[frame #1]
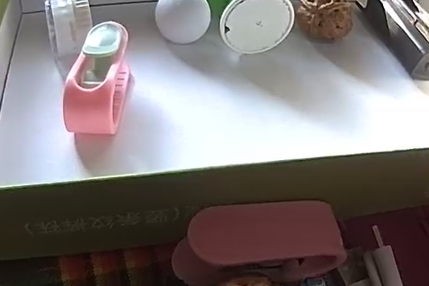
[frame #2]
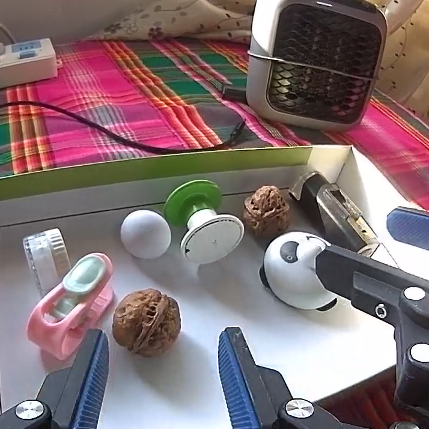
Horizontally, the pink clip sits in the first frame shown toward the right.
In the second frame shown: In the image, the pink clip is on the left.
